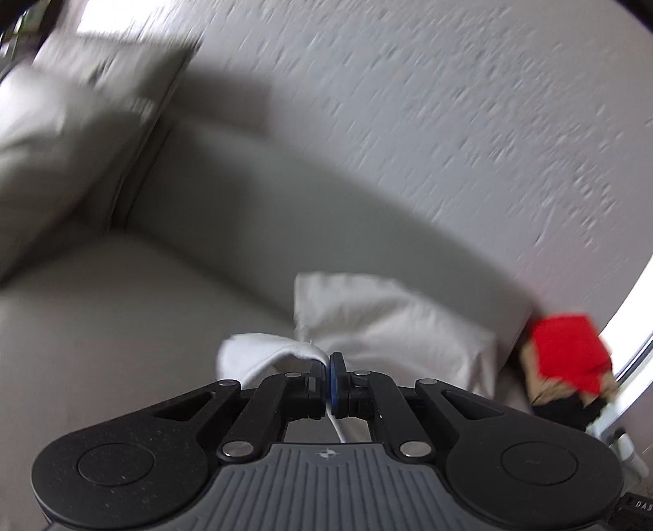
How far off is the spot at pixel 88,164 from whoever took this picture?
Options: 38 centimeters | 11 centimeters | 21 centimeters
38 centimeters
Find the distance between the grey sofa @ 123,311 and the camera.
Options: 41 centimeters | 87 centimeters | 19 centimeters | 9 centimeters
41 centimeters
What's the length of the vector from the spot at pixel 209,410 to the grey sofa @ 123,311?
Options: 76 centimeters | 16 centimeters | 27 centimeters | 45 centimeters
45 centimeters
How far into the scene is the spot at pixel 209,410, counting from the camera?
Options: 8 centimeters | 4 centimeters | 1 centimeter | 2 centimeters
8 centimeters
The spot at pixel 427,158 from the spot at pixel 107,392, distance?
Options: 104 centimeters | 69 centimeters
69 centimeters
